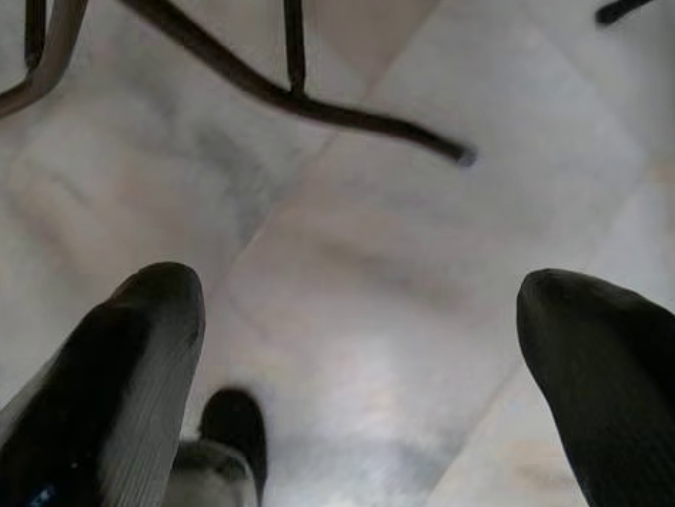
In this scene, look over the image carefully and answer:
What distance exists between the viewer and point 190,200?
0.65 metres

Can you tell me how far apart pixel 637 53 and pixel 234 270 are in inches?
24.03

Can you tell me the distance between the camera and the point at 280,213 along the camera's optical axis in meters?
0.66

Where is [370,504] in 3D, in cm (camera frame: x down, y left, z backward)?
(26.8, -3.5, -61.6)

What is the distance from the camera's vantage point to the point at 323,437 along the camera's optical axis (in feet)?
2.04

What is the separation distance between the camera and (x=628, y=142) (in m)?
0.73

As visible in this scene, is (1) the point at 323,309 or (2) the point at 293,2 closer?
(2) the point at 293,2

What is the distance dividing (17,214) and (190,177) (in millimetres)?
198

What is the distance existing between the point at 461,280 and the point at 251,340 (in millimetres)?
245

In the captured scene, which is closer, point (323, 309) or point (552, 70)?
point (323, 309)

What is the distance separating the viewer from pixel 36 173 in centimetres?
64.5

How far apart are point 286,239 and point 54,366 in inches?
23.12

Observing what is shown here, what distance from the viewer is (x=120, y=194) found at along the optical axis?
2.124 ft

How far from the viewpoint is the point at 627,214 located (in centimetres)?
70.0

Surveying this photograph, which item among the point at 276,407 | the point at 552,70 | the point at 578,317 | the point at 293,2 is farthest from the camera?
the point at 552,70

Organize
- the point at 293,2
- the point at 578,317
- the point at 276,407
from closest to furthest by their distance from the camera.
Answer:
the point at 578,317 → the point at 293,2 → the point at 276,407

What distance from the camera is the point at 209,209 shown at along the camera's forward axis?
2.138 feet

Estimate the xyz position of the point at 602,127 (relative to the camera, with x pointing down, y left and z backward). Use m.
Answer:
(-0.158, -0.334, -0.726)

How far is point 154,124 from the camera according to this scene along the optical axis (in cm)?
66.3

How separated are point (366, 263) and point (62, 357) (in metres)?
0.59

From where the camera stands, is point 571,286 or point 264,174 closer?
point 571,286

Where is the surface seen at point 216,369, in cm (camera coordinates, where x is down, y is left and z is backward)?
(12.7, 13.2, -62.7)

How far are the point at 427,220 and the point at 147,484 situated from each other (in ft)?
2.00
